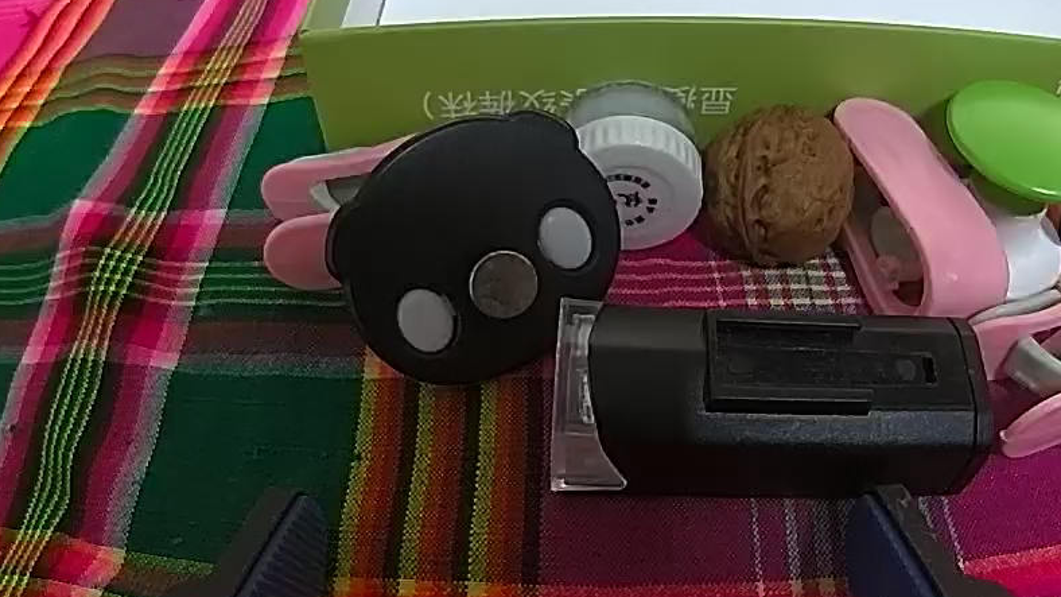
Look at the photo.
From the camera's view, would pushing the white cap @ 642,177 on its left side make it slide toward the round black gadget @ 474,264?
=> No
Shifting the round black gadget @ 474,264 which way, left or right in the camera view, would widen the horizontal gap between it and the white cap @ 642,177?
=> Left
